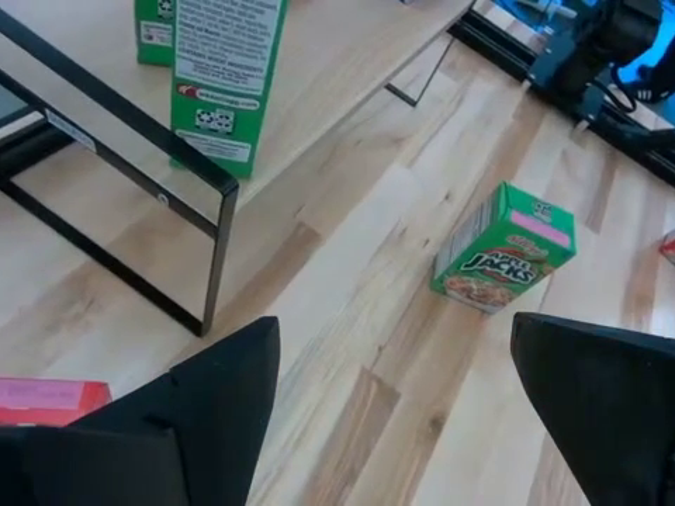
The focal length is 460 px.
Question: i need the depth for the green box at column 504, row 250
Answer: 368 millimetres.

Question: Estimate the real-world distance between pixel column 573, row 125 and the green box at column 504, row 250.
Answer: 444 millimetres.

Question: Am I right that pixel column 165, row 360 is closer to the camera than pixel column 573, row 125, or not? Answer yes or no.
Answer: Yes.

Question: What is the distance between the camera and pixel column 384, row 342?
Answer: 395 millimetres.

